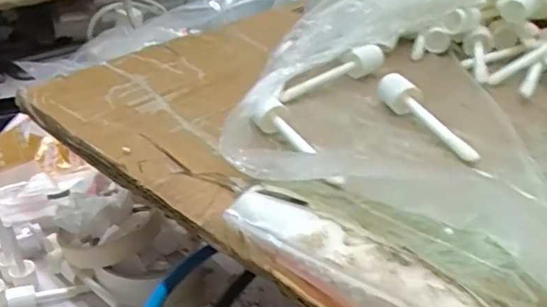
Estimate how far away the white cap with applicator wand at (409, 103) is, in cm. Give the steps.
Endpoints: (381, 78), (474, 162)
Real size ≈ 7.1 cm
Apparent size = √((474 − 381)² + (162 − 78)²) = 125 px
Focal length ≈ 540 px
Distance = focal length × real size ÷ apparent size = 540 × 7.1 ÷ 125 = 30.7 cm
